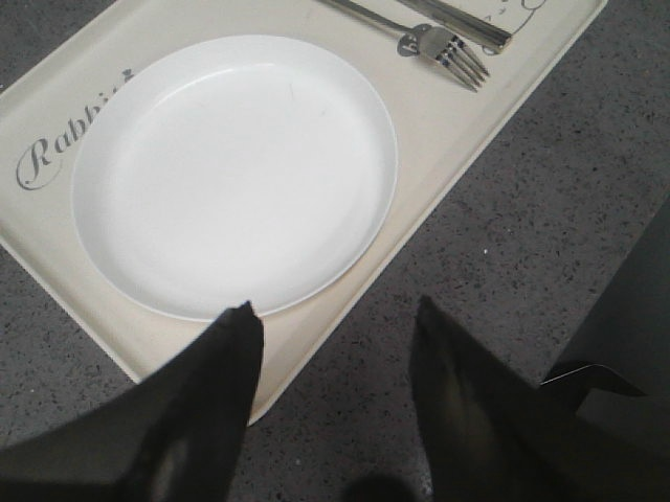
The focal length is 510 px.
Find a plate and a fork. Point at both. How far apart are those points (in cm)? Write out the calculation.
Plate: pixel (236, 172), depth ≈ 30.8 cm
Fork: pixel (436, 44), depth ≈ 32.8 cm
Difference in the image plane ≈ 14.9 cm
Depth difference = 32.8 - 30.8 = 2.0 cm
Total distance = sqrt(difference in the image plane^2 + depth difference^2) = sqrt(14.9^2 + 2.0^2) = 15.0 cm
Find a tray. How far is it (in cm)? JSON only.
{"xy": [445, 122], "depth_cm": 31.1}
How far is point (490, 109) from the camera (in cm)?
31.3
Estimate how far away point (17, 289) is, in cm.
29.0
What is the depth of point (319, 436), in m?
0.245
